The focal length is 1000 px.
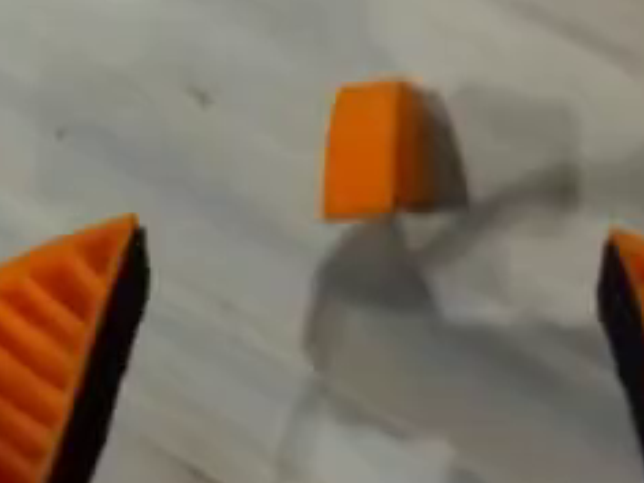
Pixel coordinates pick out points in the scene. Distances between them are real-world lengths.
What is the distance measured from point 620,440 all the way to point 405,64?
14.8 cm

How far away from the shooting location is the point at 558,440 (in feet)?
1.13

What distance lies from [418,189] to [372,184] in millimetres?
82

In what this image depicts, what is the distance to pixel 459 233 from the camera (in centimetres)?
34.5

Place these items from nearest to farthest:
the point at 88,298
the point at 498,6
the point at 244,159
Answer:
1. the point at 88,298
2. the point at 498,6
3. the point at 244,159

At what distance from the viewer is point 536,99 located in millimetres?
335

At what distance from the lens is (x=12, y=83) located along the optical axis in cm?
38.0

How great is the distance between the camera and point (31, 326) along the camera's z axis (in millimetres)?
155

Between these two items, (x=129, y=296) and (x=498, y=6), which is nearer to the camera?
(x=129, y=296)

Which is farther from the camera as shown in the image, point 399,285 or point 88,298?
point 399,285

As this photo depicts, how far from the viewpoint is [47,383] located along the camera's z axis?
14.5cm

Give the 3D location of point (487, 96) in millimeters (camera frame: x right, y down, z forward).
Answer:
(56, -50, 338)

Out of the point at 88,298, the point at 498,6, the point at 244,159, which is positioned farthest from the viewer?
the point at 244,159

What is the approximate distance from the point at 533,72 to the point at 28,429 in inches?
9.54

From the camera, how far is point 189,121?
365 mm

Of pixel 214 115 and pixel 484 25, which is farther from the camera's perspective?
pixel 214 115

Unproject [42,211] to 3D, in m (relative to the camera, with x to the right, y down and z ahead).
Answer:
(-0.106, -0.012, 0.382)

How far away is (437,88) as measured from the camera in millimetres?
342

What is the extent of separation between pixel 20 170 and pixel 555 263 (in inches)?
7.95

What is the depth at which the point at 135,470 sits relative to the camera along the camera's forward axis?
0.38 m

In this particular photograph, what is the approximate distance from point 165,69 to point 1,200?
0.273 feet

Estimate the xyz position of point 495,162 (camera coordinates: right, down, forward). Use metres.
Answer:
(0.059, -0.027, 0.340)

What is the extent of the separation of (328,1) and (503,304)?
12.2 centimetres
